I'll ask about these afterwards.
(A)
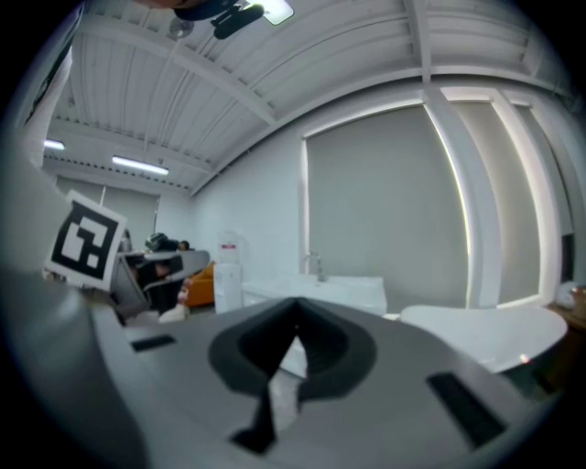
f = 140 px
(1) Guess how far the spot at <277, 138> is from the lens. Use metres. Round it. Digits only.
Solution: 1.7
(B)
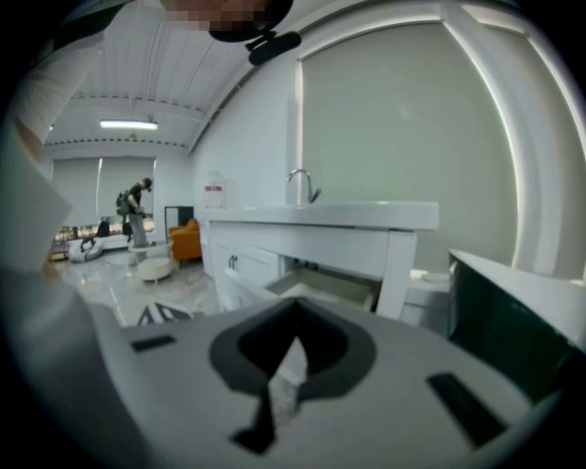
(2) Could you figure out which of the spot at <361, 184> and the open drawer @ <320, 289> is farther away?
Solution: spot at <361, 184>
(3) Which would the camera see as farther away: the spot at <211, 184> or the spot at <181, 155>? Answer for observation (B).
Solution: spot at <181, 155>
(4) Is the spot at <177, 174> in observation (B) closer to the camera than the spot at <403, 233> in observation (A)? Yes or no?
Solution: no
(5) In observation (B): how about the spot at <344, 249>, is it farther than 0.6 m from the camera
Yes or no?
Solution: no
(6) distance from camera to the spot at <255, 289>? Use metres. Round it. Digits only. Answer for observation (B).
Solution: 0.2
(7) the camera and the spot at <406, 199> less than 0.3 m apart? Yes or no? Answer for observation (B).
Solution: no
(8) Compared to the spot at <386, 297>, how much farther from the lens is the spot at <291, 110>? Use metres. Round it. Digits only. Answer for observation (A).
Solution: 0.4
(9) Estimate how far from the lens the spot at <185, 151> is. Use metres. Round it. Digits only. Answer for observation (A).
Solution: 2.1
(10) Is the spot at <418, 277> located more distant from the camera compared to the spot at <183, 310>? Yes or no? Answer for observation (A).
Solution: no
